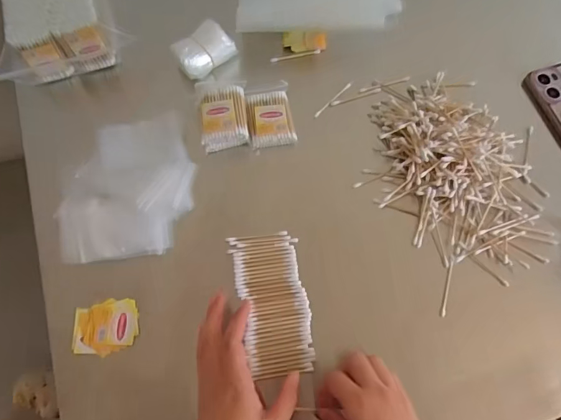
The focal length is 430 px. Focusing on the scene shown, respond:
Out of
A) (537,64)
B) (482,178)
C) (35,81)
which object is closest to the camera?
(482,178)

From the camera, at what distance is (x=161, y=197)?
50.8 centimetres

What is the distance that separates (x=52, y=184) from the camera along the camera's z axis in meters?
0.520

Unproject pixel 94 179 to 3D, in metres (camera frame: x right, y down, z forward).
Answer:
(-0.218, -0.036, 0.510)

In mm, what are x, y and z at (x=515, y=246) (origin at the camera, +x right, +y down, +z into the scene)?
(274, 43, 506)

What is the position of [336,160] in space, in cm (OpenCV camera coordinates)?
(7.0, -6.2, 54.3)

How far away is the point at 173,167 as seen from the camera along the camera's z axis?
52.5cm

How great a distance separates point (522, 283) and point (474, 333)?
83 millimetres

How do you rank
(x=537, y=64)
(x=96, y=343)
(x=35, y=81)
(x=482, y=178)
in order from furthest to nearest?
(x=537, y=64)
(x=35, y=81)
(x=482, y=178)
(x=96, y=343)

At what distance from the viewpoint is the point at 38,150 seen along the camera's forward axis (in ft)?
1.748

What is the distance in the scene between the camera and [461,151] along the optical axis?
20.01 inches

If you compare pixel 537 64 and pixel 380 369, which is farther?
pixel 537 64

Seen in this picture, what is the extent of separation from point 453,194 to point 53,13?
1.719ft

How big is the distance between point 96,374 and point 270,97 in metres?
0.378

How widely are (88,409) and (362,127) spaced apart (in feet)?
1.473

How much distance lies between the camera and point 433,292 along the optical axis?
19.13 inches

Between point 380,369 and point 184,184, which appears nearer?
point 380,369

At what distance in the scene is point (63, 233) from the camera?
0.495m

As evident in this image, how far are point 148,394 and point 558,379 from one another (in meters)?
0.426

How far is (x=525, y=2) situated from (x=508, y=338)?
1.793 ft

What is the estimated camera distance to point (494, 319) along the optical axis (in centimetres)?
47.7

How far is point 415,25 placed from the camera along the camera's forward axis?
84.8cm

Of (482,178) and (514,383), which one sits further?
(482,178)
